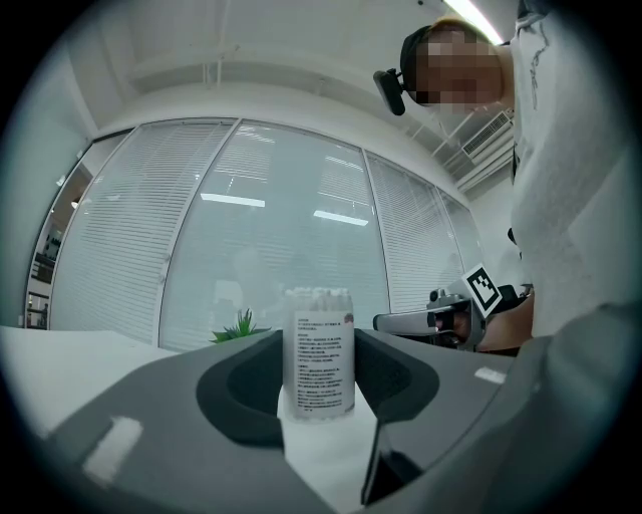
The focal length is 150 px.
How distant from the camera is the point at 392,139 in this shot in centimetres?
153.3

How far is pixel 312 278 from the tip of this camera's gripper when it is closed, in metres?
0.570

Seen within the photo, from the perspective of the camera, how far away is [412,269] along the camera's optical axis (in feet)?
2.941

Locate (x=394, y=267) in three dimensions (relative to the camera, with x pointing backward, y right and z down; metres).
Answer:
(-0.848, 0.439, 0.068)

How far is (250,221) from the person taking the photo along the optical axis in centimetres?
66.7

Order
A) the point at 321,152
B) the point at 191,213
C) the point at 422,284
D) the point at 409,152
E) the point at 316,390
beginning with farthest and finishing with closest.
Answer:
1. the point at 409,152
2. the point at 321,152
3. the point at 422,284
4. the point at 191,213
5. the point at 316,390

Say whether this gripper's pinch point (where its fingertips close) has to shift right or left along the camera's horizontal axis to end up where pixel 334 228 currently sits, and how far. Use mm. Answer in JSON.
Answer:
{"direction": "right", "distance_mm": 65}

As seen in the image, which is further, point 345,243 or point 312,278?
point 345,243

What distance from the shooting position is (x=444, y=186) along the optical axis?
163.1 centimetres

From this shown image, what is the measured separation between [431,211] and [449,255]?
0.453 metres

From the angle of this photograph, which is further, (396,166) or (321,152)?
(396,166)

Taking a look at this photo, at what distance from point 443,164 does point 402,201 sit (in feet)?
6.533

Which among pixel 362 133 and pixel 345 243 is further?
pixel 362 133

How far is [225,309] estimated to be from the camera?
0.523 meters

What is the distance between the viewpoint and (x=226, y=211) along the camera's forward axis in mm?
643

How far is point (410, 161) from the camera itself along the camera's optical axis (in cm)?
147.5

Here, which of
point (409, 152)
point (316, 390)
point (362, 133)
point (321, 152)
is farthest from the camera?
point (409, 152)

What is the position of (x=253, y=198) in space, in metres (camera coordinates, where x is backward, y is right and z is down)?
(-0.708, -0.344, -0.295)

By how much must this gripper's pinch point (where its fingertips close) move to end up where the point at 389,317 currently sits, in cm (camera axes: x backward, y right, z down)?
(-6.3, 7.8, 2.4)

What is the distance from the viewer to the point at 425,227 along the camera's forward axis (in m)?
1.107

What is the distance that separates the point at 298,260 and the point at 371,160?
114.1 centimetres

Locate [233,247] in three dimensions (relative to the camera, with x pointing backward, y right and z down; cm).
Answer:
(-60.7, -38.1, -3.8)

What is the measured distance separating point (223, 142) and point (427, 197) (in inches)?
72.20

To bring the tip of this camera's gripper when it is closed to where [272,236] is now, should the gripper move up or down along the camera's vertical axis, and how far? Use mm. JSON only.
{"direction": "up", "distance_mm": 145}

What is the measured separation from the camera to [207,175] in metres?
0.661

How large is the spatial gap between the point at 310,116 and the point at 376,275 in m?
1.509

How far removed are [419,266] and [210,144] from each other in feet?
5.383
